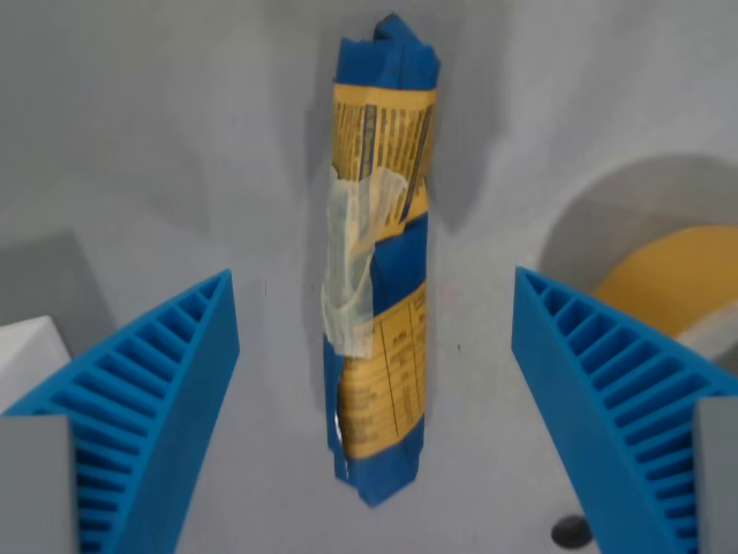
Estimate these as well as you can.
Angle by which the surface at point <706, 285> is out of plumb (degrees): 1
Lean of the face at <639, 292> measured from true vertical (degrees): 3
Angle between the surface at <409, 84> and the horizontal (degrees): 9
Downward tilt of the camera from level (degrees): 68
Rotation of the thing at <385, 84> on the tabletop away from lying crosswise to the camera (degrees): 89
